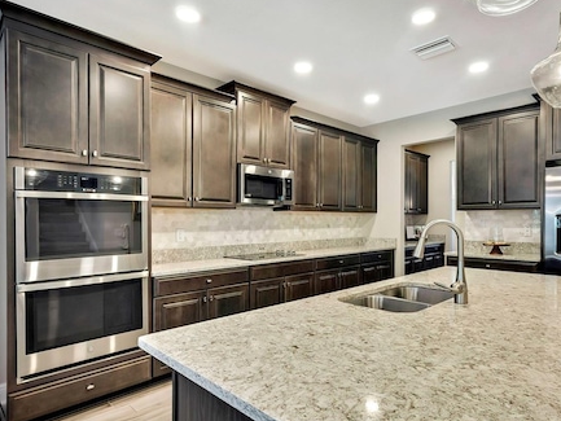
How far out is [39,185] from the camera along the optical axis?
2.32 metres

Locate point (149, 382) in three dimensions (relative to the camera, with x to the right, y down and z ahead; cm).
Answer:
(-101, 134, 282)

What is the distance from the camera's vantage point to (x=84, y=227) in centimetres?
249

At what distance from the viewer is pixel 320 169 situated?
4.66m

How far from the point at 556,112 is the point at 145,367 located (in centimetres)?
428

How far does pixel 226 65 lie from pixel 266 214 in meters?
1.70

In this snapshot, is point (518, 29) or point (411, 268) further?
point (411, 268)

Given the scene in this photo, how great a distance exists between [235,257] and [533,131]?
3371 mm

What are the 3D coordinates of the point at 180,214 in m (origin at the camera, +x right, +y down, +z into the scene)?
(-0.96, 0.05, 3.58)

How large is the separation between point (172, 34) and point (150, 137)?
808mm

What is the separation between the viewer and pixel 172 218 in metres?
3.52

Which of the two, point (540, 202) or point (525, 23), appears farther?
point (540, 202)

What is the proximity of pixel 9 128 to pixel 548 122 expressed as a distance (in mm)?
4378

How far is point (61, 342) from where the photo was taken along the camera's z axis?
2.37m

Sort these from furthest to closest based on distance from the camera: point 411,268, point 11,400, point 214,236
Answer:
1. point 411,268
2. point 214,236
3. point 11,400

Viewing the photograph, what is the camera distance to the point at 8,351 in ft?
7.21

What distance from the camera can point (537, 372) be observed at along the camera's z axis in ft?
2.91

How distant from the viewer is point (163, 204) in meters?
3.15

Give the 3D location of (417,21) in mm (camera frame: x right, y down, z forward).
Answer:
(986, -1345, 2637)

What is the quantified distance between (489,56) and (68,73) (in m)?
3.27

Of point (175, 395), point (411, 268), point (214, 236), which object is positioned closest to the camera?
point (175, 395)

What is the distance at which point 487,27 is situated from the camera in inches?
106

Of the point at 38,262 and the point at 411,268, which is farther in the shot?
the point at 411,268
